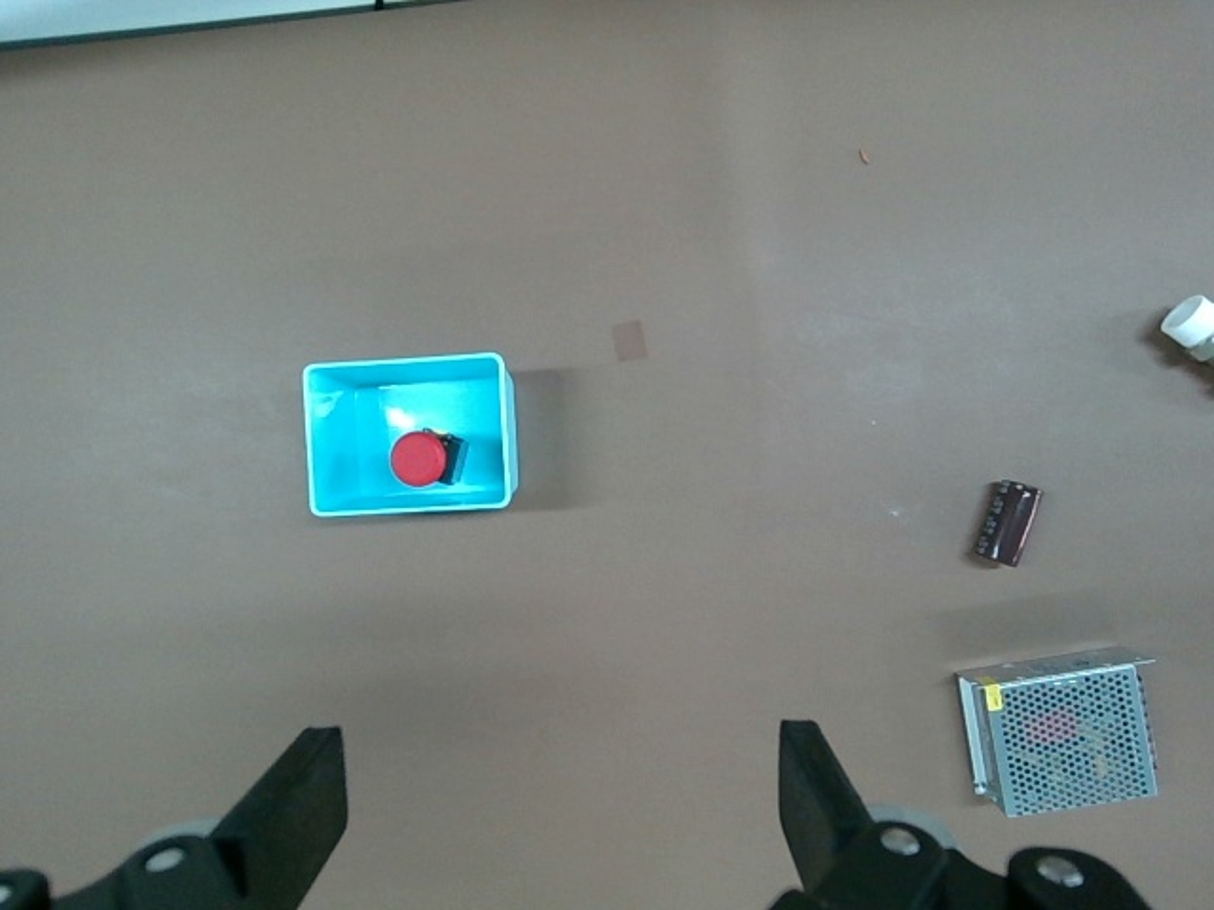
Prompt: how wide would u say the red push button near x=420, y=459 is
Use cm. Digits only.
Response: 3.8

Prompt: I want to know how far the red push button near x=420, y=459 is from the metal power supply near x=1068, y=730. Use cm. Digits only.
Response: 50.4

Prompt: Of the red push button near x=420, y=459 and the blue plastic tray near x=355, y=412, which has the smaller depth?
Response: red push button

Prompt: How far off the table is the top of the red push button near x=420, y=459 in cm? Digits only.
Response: 8.1

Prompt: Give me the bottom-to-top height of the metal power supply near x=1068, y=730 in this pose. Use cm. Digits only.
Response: 3.3

